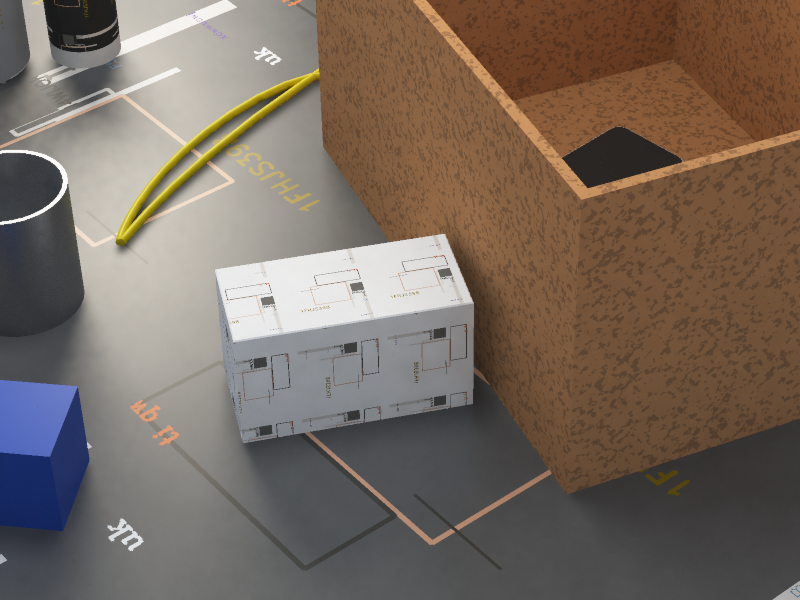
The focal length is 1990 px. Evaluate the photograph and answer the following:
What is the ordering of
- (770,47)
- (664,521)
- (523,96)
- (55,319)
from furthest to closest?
(523,96)
(770,47)
(55,319)
(664,521)

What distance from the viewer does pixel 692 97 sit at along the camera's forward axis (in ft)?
4.976

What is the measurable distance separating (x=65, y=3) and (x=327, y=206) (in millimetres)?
284

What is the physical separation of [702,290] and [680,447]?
12.2 cm

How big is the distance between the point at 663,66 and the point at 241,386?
1.696 ft

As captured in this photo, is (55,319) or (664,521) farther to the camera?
(55,319)

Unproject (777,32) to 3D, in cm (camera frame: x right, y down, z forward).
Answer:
(26.6, -18.8, 139.9)

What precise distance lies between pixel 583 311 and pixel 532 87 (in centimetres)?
44.5

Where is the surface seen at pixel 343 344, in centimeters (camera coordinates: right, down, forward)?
(-3.4, 2.7, 120.1)

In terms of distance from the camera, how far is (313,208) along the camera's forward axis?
1.421 metres

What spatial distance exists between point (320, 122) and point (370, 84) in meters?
0.174

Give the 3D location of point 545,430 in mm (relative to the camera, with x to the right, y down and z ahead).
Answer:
(88, 79, 1199)

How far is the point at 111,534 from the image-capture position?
3.854 ft

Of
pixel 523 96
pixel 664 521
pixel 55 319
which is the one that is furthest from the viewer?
pixel 523 96

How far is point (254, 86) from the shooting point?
5.068ft

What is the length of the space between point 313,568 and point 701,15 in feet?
1.893

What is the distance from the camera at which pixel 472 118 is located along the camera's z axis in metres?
1.173

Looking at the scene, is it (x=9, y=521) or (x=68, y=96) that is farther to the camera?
(x=68, y=96)

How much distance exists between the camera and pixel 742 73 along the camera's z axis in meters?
1.461

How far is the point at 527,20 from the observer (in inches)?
58.16

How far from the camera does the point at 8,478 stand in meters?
1.155

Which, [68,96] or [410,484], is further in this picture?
[68,96]

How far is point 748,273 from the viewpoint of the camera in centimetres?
114.2
